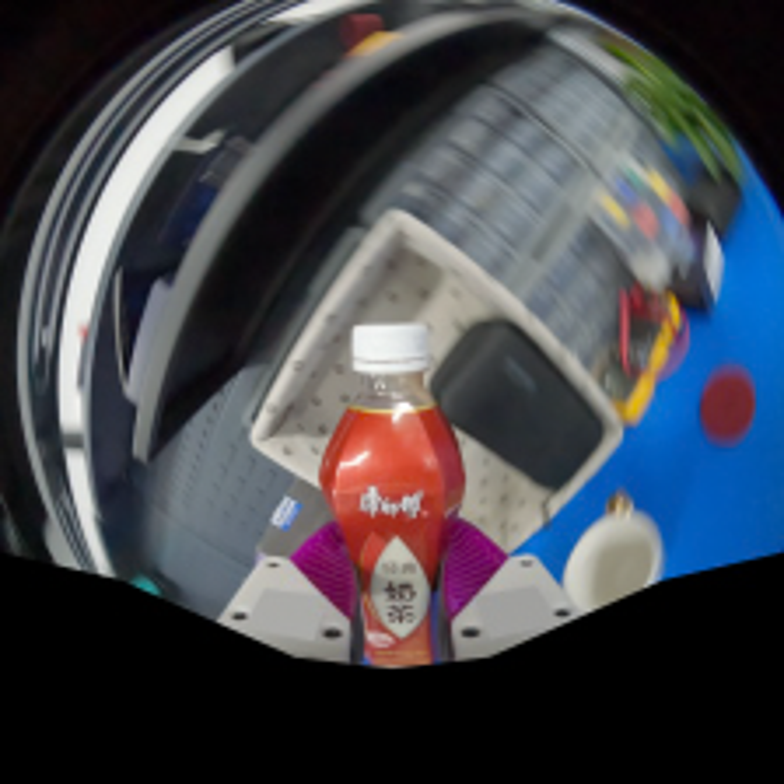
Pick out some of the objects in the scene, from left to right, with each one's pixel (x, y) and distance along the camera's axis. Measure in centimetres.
- beige plastic basket: [404, 271], 29.8 cm
- black case: [498, 386], 26.3 cm

